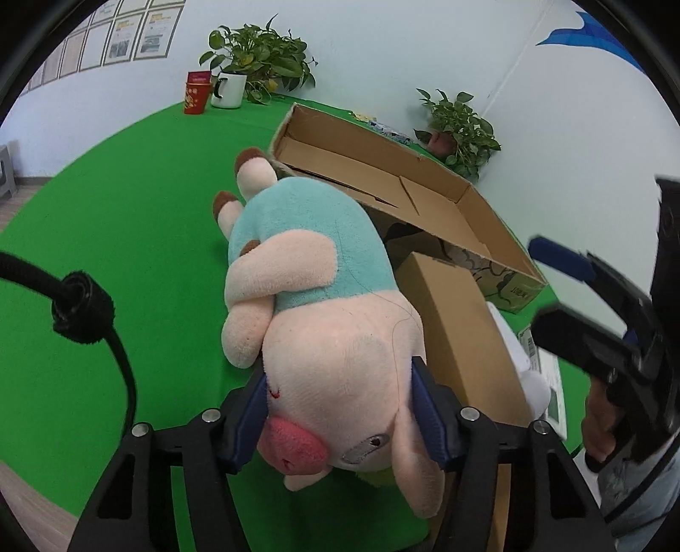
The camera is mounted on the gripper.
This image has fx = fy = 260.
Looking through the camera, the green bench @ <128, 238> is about 19.1 cm away.
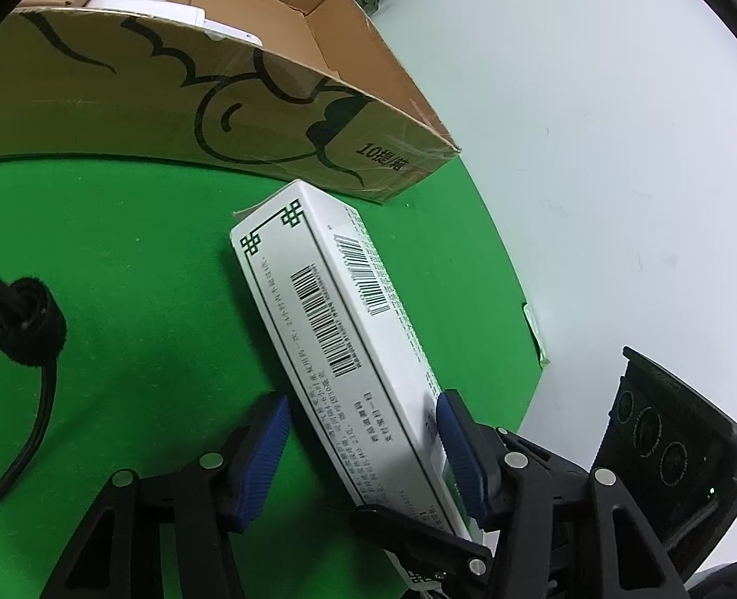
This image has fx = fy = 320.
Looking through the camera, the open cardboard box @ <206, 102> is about 9.6 cm away.
